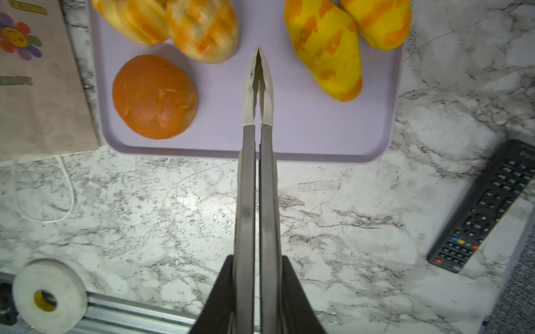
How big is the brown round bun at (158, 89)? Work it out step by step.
Physical span: about 8.5 cm
Edges: (134, 131), (174, 65)
Span in pixels = sqrt((174 - 134)^2 + (131 - 65)^2) = 77 px
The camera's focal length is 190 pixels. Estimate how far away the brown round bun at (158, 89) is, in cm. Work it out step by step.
Depth = focal length * physical span / span in pixels = 190 * 8.5 / 77 = 21.0 cm
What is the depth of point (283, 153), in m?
0.25
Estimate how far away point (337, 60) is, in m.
0.20
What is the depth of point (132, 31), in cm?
20.6
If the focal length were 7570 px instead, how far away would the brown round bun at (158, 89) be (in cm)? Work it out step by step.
Depth = focal length * physical span / span in pixels = 7570 * 8.5 / 77 = 835.6 cm
